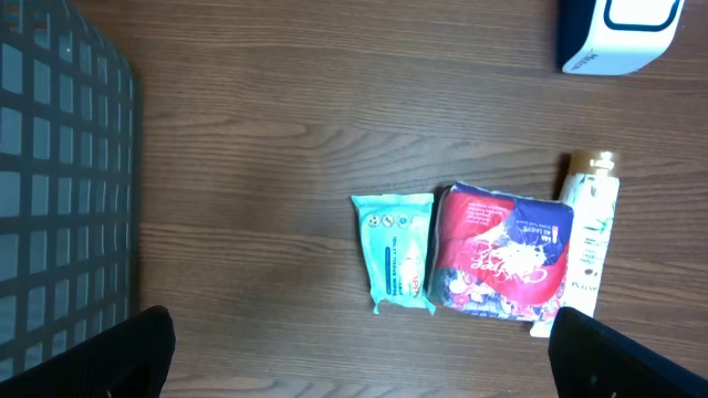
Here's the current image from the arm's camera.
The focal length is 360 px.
sideways move to the pale green plastic packet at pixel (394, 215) ... right 41 millimeters
Up/down (gripper camera) from the gripper axis to the grey basket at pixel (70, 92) ... up
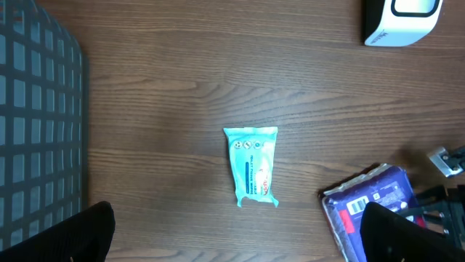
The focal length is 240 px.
sideways move to the teal packet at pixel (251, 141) ... right 27 millimeters
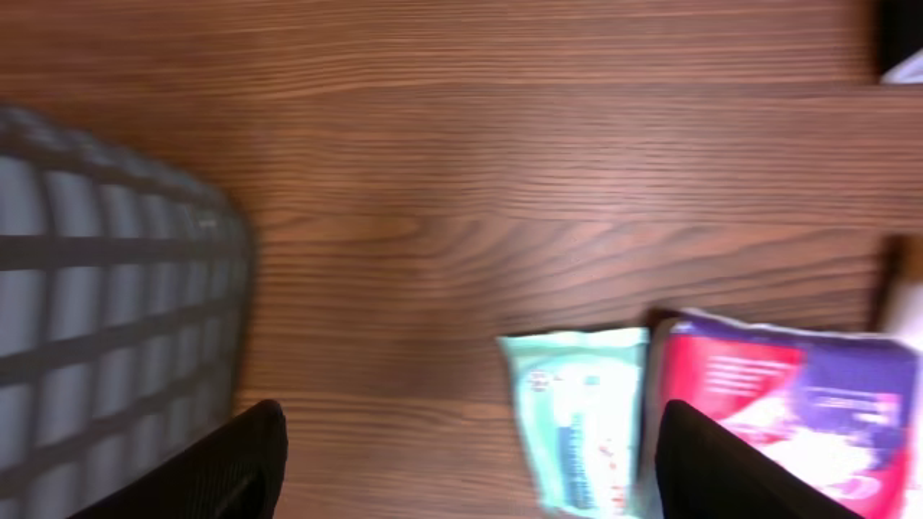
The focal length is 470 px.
sideways move to the teal packet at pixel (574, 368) ... right 68 millimeters
